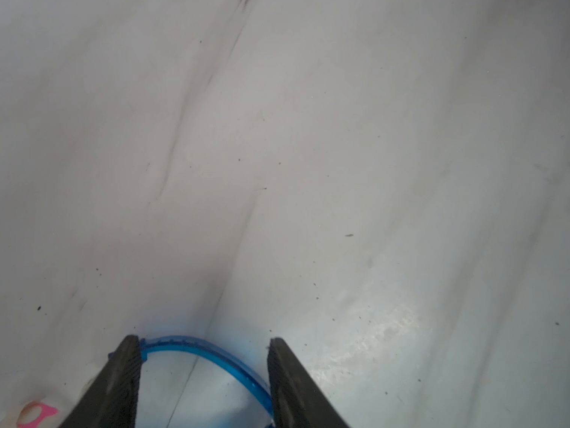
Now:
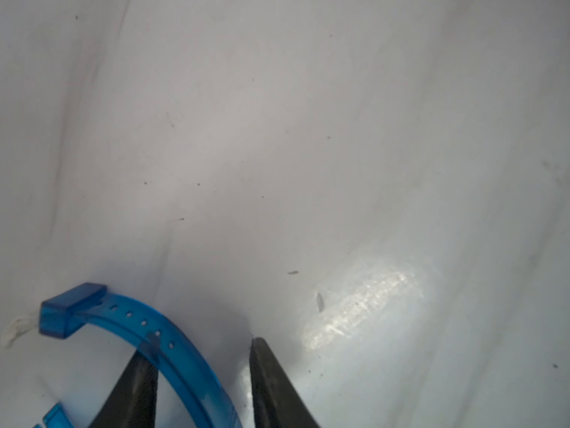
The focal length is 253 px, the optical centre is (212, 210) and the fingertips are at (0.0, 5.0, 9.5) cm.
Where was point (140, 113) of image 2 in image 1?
[239, 109]
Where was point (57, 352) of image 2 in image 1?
[147, 290]
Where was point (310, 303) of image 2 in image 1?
[361, 260]
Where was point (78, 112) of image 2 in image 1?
[193, 106]
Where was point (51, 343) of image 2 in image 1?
[145, 281]
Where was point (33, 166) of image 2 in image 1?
[154, 141]
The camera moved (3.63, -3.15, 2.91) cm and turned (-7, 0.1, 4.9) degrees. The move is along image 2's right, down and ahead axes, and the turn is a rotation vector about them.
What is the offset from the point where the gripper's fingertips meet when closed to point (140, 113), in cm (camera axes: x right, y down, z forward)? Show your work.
Match in image 1: (239, 109)
Lens distortion: small
Corrected for the turn = (239, 109) rotated by (7, -0.1, -4.9) degrees = (230, 69)
Parallax in x = 230 - 140 = 90 px
Pixels from centre = 230 - 212 = 18 px
Depth = (focal length * move right - pixels from centre * move ahead) / parallax = (253 * 3.63 - 18 * 2.91) / 90 = (918.39 - 52.38) / 90 = 866.01 / 90 = 9.6 cm
Right of the camera ≈ -2.7 cm
Down from the camera ≈ -3.5 cm
From the fingertips = (right, down, depth) - fingertips = (-2.7, -3.5, 9.6) - (0.0, 5.0, 9.5) = (-2.7, -8.5, 0.1) cm
Would the fingertips close on that exact spot? no
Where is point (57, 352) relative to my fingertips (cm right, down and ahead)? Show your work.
Match in image 1: (147, 290)
Lens distortion: small
Corrected for the turn = (147, 290) rotated by (7, -0.1, -4.9) degrees = (154, 262)
Parallax in x = 154 - 57 = 97 px
Pixels from centre = 154 - 212 = -58 px
Depth = (focal length * move right - pixels from centre * move ahead) / parallax = (253 * 3.63 - (-58) * 2.91) / 97 = (918.39 - (-168.78)) / 97 = 1087.17 / 97 = 11.2 cm
Right of the camera ≈ -6.9 cm
Down from the camera ≈ 5.9 cm
From the fingertips = (right, down, depth) - fingertips = (-6.9, 5.9, 11.2) - (0.0, 5.0, 9.5) = (-6.9, 0.9, 1.7) cm
Would the fingertips close on that exact spot? no
